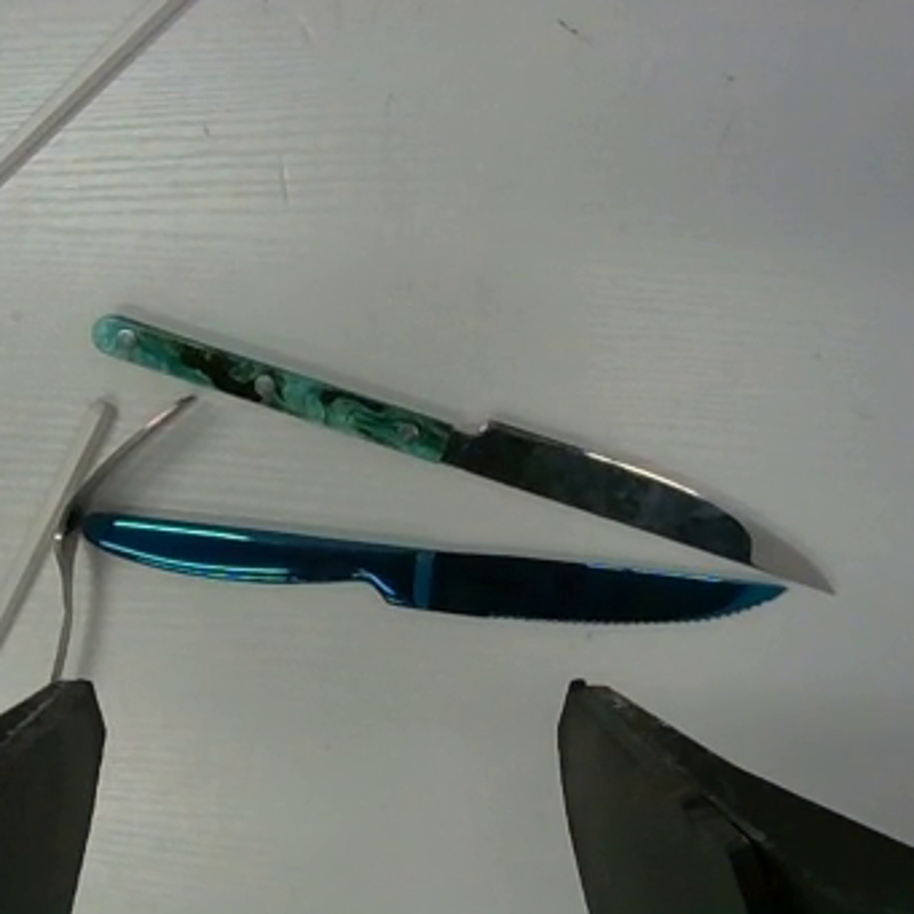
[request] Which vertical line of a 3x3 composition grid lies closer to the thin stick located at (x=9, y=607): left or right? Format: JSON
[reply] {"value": "left"}
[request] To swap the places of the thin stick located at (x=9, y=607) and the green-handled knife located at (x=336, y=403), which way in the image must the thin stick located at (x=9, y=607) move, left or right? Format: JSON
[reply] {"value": "right"}
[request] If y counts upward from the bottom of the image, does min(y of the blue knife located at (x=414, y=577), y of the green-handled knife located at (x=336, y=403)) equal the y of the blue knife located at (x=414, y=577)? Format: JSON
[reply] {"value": "yes"}
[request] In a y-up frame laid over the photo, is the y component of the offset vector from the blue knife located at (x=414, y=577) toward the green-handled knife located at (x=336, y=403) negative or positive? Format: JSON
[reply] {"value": "positive"}
